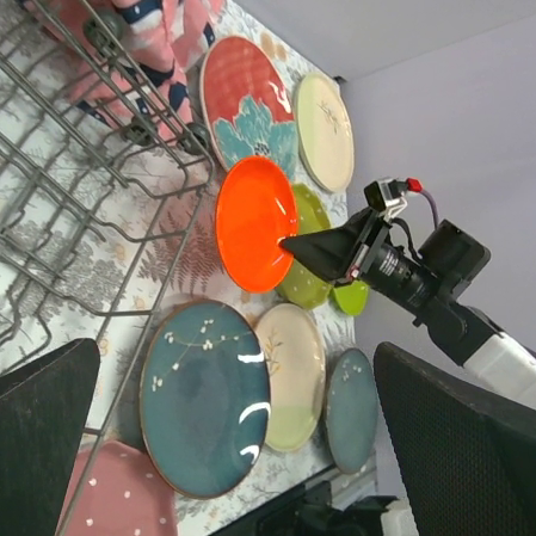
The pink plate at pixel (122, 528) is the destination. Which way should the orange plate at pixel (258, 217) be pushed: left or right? left
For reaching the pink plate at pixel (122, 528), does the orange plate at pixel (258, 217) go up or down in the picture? down
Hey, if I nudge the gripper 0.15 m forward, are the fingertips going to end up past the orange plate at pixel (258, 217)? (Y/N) N
